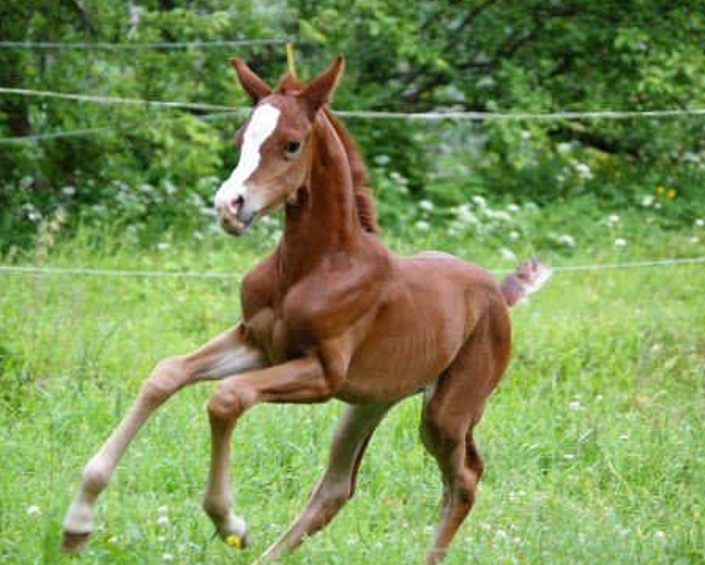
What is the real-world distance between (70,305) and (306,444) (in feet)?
12.7

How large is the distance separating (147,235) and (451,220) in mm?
3930

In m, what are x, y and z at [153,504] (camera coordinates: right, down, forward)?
(-0.84, 0.94, 11.63)

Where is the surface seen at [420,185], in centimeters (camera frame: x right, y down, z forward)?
(64, -92, 2595)

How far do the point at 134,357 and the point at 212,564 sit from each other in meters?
6.48

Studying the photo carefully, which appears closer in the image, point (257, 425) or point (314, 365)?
point (314, 365)

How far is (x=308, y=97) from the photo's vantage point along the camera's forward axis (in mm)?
9193

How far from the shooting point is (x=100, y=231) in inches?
855

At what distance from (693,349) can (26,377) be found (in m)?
5.57

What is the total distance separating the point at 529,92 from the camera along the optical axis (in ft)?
84.3

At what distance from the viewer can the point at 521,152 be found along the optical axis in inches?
1002

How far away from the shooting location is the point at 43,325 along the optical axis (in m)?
16.0

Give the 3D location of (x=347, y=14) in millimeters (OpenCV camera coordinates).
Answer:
(-40, -2236, 22921)

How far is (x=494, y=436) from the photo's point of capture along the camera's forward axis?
14519 millimetres

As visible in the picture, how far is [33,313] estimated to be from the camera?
16.5m

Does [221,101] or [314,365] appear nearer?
[314,365]

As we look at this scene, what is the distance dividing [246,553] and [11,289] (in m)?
7.19

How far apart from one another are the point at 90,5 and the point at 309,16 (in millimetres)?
2599

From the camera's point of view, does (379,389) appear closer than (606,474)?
Yes

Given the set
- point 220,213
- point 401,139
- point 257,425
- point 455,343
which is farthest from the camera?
point 401,139

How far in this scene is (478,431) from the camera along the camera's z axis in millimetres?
14737

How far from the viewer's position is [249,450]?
13480 mm

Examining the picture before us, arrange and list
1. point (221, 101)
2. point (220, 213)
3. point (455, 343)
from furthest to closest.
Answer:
point (221, 101), point (455, 343), point (220, 213)
